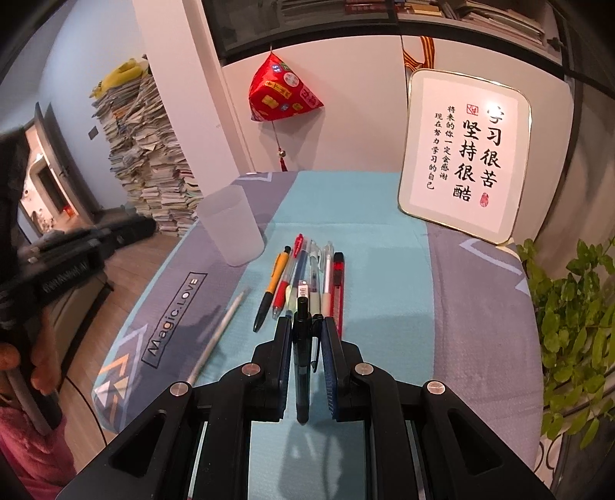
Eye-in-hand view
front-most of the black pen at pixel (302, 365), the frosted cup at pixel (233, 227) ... The black pen
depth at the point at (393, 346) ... 8.7 in
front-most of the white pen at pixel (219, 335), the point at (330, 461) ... The point at (330, 461)
